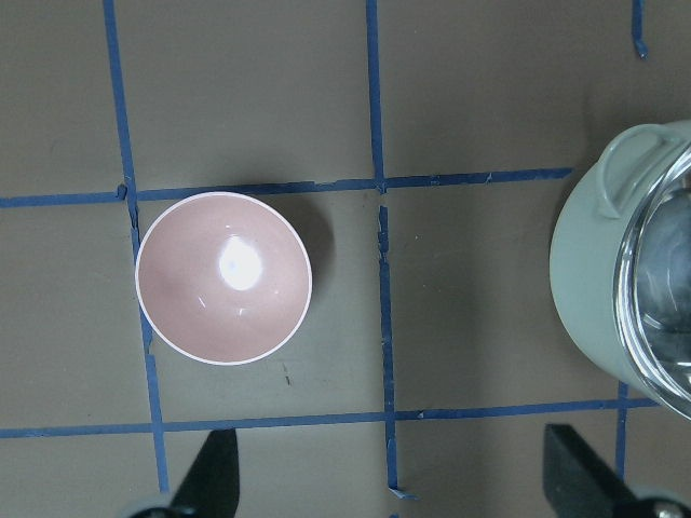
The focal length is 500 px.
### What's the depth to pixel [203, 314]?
47.3 centimetres

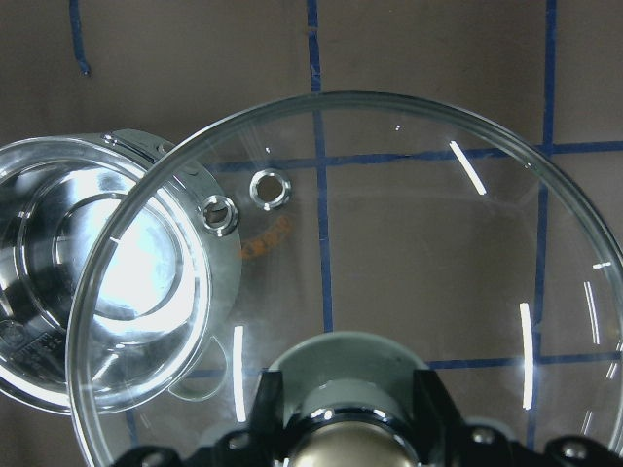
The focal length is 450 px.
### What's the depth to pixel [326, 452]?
12.7 centimetres

